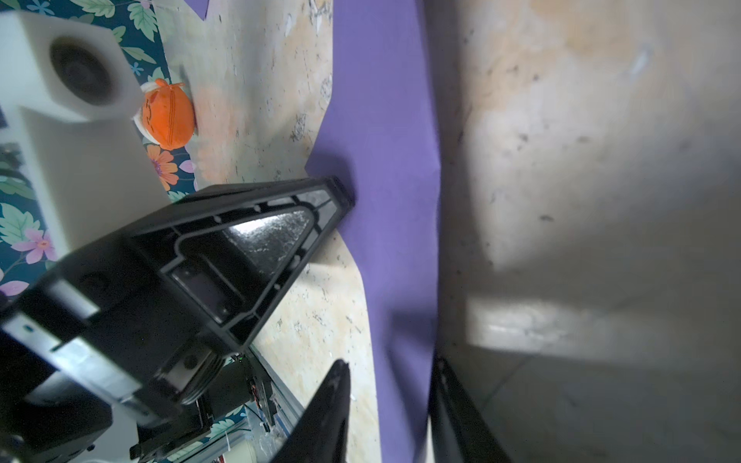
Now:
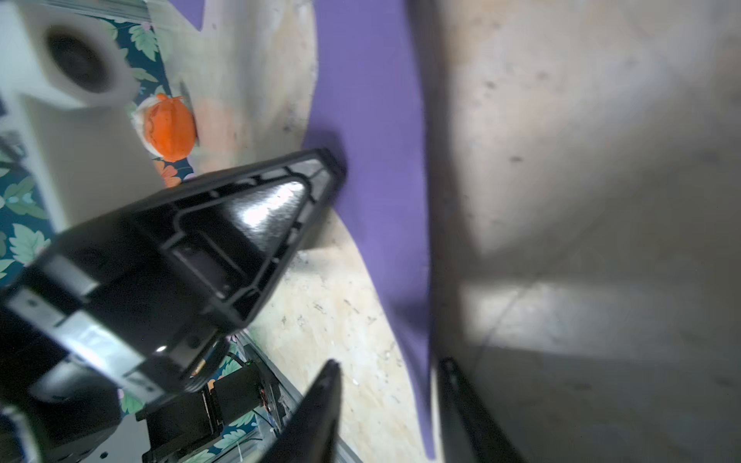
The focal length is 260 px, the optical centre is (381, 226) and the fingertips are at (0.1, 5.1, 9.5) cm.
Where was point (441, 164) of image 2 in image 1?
[459, 207]
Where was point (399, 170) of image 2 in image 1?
[416, 204]
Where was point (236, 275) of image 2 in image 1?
[235, 298]
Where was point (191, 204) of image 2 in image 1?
[193, 228]
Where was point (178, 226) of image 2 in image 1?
[179, 250]
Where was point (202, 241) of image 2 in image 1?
[202, 264]
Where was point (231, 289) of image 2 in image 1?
[229, 314]
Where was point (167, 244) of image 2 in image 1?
[166, 267]
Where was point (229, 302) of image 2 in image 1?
[226, 327]
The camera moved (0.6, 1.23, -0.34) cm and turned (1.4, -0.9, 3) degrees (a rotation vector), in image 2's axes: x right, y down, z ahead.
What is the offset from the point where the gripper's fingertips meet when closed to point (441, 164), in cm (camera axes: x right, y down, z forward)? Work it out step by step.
Match in image 1: (459, 207)
Lens distortion: small
Corrected for the turn = (459, 207) rotated by (-1.4, 0.9, -3) degrees = (462, 209)
Shift in y = 209 − 164 = 45 px
Pixels from centre = 209 − 226 = -17 px
Depth = (focal length × move down − pixels from centre × move ahead) ÷ shift = (260 × 1.23 − (-17) × (-0.34)) ÷ 45 = (319.8 − 5.78) ÷ 45 = 314.02 ÷ 45 = 7.0 cm
Right of the camera ≈ 1.6 cm
Down from the camera ≈ -1.5 cm
From the fingertips = (right, down, depth) − fingertips = (1.6, -1.5, 7.0) − (0.1, 5.1, 9.5) = (1.5, -6.6, -2.5) cm
Would closing now pinch that exact spot? no
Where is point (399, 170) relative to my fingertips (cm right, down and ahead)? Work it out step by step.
Match in image 1: (416, 204)
Lens distortion: small
Corrected for the turn = (416, 204) rotated by (-1.4, 0.9, -3) degrees = (419, 208)
Shift in y = 208 − 170 = 38 px
Pixels from centre = 208 − 226 = -18 px
Depth = (focal length × move down − pixels from centre × move ahead) ÷ shift = (260 × 1.23 − (-18) × (-0.34)) ÷ 38 = (319.8 − 6.12) ÷ 38 = 313.68 ÷ 38 = 8.3 cm
Right of the camera = (x − centre x) × depth ÷ focal length = (399 − 381) × 8.3 ÷ 260 = 0.6 cm
Down from the camera = (y − centre y) × depth ÷ focal length = (170 − 226) × 8.3 ÷ 260 = -1.8 cm
From the fingertips = (right, down, depth) − fingertips = (0.6, -1.8, 8.3) − (0.1, 5.1, 9.5) = (0.5, -6.9, -1.2) cm
Would closing now pinch that exact spot? no
